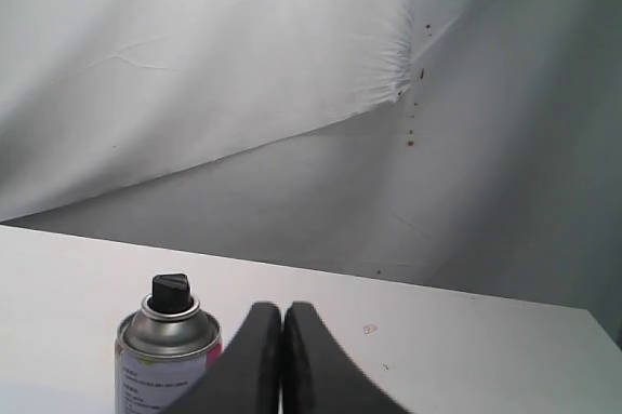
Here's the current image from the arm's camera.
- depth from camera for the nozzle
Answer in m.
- Looks like 0.288 m.
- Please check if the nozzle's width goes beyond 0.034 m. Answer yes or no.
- No
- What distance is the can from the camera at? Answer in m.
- Maybe 0.282 m.
